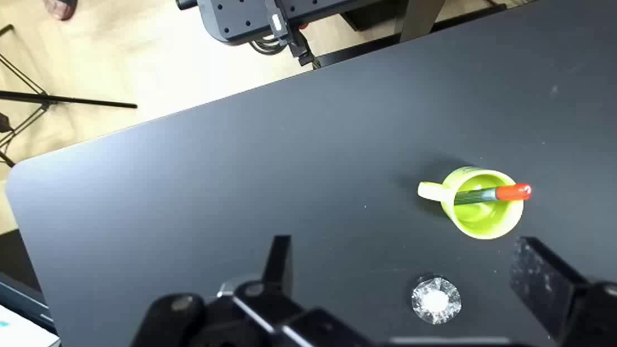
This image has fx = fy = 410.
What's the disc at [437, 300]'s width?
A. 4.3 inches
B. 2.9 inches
B
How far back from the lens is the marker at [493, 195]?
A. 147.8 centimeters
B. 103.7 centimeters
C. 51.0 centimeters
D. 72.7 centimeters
C
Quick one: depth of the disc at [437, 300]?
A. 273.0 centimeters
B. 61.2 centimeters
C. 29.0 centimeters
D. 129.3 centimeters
B
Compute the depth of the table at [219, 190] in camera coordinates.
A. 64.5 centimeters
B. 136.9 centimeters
A
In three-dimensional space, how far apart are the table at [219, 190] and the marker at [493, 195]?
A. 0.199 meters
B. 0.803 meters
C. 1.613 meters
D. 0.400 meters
D
